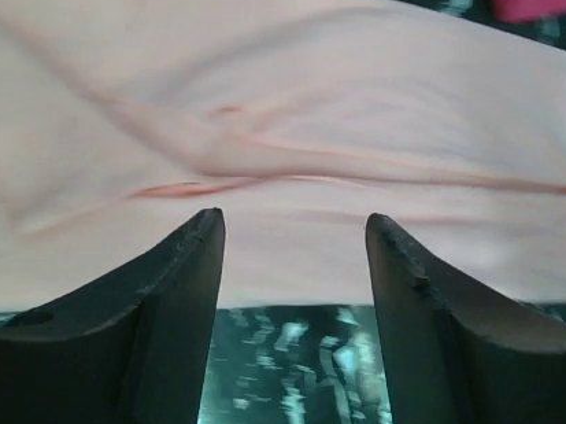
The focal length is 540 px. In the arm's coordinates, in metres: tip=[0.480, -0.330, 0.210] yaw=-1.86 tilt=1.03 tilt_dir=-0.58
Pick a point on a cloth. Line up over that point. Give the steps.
Cloth: at (56, 110)
Going straight down, the gripper lands at: (161, 220)
Gap right in the picture ≈ -0.059 m
Gap up in the picture ≈ 0.058 m
Picture right, in the arm's axes = (cos(yaw), sin(yaw)) = (cos(-1.86), sin(-1.86)) = (-0.285, -0.958)
Picture up, in the arm's axes = (-sin(yaw), cos(yaw)) = (0.958, -0.285)
Move = gap right * picture right + gap up * picture up = -0.059 * (-0.285, -0.958) + 0.058 * (0.958, -0.285) = (0.072, 0.040) m
New position = tip + move = (0.480, -0.330) + (0.072, 0.040) = (0.552, -0.290) m
Length of the move = sqrt(0.072^2 + 0.040^2) = 0.082 m
Lined up already (within 0.02 m)? 0.082 >= 0.02, so no
